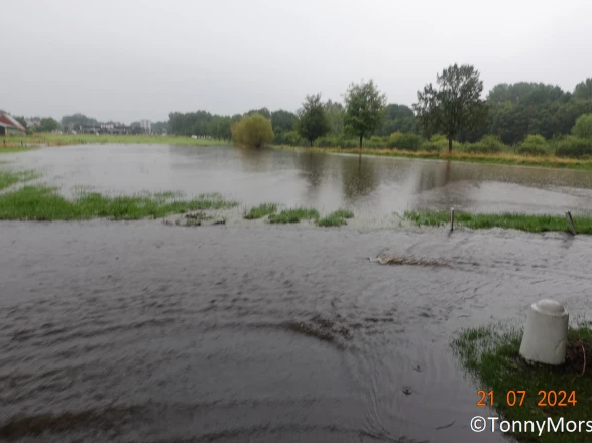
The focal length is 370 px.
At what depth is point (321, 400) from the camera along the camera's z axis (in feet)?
13.0

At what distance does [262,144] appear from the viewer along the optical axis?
78.4 metres

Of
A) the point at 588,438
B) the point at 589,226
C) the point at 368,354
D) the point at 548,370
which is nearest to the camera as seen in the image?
the point at 588,438

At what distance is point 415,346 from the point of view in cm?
498

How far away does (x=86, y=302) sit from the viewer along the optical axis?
6.09m

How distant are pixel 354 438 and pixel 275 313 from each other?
263cm

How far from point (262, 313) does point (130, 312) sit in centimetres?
208

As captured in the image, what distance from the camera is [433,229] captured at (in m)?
11.6

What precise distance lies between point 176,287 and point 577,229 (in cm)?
1161

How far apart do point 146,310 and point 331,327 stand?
2937 millimetres

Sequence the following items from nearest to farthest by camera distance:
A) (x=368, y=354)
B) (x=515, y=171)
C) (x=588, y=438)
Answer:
(x=588, y=438), (x=368, y=354), (x=515, y=171)

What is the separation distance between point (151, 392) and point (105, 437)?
2.12ft

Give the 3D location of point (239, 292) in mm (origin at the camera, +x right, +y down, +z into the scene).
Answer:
(-1017, 1275, 6650)

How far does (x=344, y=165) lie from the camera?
35.7 meters

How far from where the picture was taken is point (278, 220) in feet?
39.8

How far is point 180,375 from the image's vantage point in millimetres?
4321

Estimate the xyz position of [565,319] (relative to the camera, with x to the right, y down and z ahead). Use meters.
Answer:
(2.78, 1.01, 3.91)

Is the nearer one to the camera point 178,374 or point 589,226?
point 178,374

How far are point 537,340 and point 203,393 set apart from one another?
3.69 metres

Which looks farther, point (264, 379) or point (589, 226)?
point (589, 226)

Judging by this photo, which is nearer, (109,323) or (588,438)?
(588,438)

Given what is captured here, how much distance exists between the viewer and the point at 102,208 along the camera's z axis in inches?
497

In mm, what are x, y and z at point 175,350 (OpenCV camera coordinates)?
(-1561, 1682, 4793)
